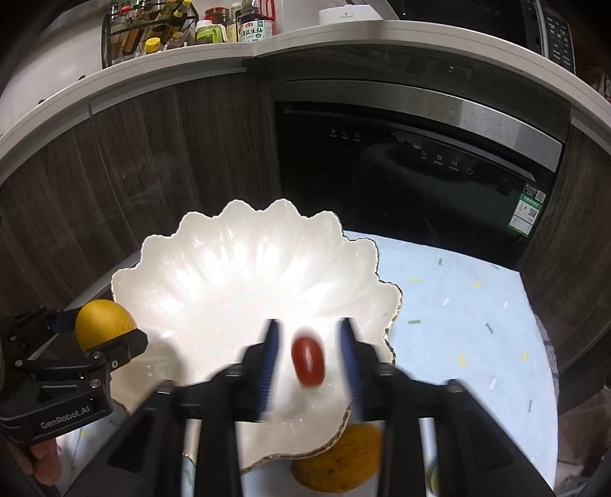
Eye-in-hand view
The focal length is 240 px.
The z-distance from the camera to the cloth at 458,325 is 0.220 m.
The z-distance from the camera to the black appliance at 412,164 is 0.355 m.
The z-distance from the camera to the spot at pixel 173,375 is 0.181 m.
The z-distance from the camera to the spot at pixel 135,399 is 0.131 m.
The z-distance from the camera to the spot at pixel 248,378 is 0.073 m.
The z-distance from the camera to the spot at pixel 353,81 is 0.319 m.
